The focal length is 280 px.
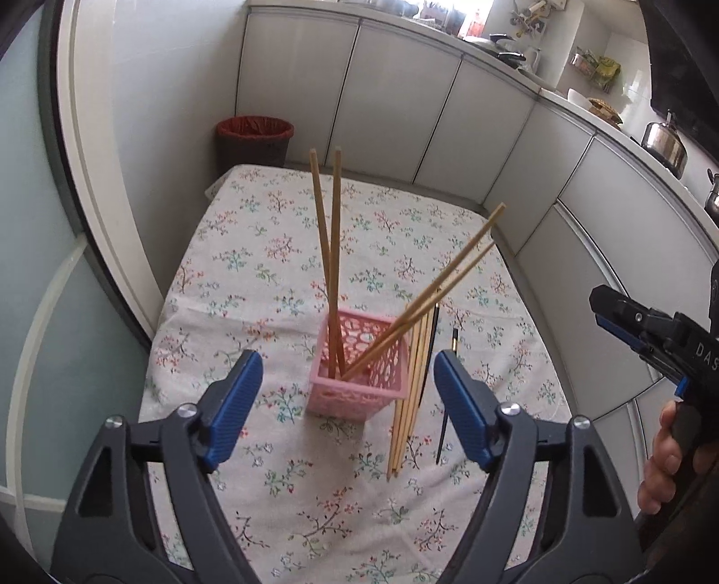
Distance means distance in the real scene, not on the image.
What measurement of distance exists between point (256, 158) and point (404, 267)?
1.954 feet

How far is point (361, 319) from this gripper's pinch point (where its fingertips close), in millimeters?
117

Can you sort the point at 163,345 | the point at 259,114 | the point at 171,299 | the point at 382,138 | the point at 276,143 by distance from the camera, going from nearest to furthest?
the point at 163,345 < the point at 171,299 < the point at 276,143 < the point at 259,114 < the point at 382,138

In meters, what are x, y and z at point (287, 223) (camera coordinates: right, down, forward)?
(-0.098, -0.099, 0.442)

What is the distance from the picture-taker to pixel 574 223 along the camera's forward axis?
691 mm

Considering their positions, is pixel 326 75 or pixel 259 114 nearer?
pixel 326 75

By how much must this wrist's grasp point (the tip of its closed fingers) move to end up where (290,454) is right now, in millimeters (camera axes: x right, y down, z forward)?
(-55, 134, 101)

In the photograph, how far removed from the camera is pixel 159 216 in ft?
1.692

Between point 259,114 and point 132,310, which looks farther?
point 259,114

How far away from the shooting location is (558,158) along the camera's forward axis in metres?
0.738

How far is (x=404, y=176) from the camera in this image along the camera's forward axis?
1142 millimetres

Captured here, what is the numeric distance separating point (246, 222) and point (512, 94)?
3.783 feet

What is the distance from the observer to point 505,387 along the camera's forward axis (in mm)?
334

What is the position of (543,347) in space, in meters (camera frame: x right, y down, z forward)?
(0.358, 0.118, 0.402)

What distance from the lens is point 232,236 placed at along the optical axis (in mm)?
396

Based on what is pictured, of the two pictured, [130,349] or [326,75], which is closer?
[130,349]

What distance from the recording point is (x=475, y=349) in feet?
1.209

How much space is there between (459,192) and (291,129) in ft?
2.744

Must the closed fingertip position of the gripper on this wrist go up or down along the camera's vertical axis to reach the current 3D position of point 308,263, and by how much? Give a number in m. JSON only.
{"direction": "up", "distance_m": 0.064}

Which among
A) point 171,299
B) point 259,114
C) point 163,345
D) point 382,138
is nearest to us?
point 163,345

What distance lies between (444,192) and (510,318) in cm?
93.3

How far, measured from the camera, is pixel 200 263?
349mm

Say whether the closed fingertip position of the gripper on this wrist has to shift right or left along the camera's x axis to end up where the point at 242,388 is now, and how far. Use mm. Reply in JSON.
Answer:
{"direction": "left", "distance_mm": 37}

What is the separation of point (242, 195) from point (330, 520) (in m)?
0.499

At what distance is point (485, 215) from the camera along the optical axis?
1241 millimetres

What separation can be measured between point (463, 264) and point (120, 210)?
545mm

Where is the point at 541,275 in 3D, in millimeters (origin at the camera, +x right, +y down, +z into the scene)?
(737, -30, 858)
